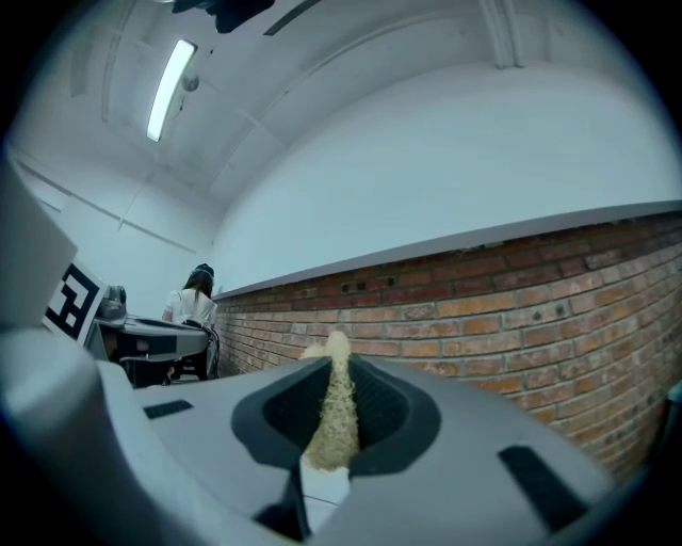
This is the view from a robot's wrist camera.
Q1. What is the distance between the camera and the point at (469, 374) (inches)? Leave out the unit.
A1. 13.1

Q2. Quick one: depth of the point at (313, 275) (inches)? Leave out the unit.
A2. 26.7

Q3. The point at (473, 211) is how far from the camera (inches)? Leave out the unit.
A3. 13.1

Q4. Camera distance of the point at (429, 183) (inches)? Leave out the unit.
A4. 16.7

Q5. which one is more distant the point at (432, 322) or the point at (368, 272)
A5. point at (368, 272)

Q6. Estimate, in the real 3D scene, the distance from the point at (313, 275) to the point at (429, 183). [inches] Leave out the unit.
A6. 21.6

